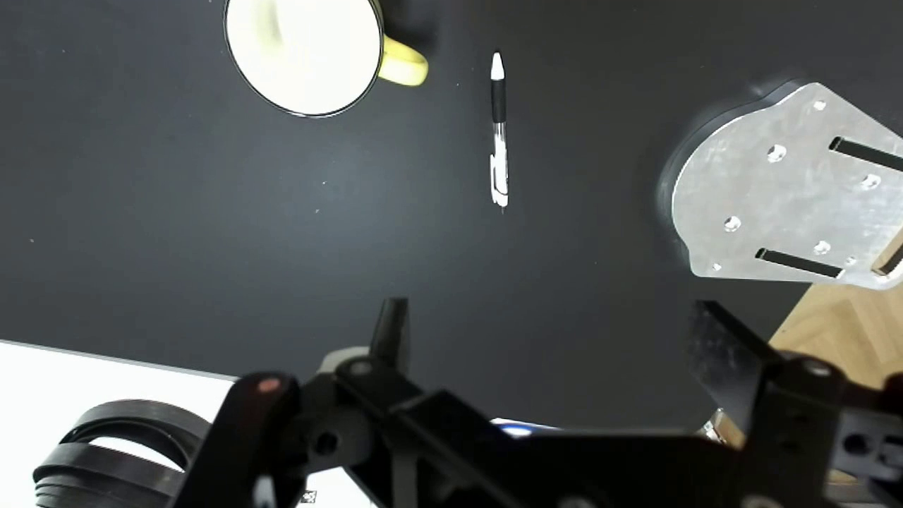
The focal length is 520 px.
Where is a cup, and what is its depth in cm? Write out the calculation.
Pixel: (309, 57)
Edges: (233, 58), (425, 58)
Span in pixels = 425 - 233 = 192 px
Real span ~ 12.8 cm
Depth = focal length * real span / span in pixels = 520 * 12.8 / 192 = 34.7 cm
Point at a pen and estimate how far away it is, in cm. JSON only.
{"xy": [499, 133], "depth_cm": 43.4}
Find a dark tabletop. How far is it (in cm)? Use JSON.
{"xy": [247, 212], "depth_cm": 46.4}
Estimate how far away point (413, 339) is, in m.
0.55
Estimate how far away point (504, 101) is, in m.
0.42
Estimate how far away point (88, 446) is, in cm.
57.3
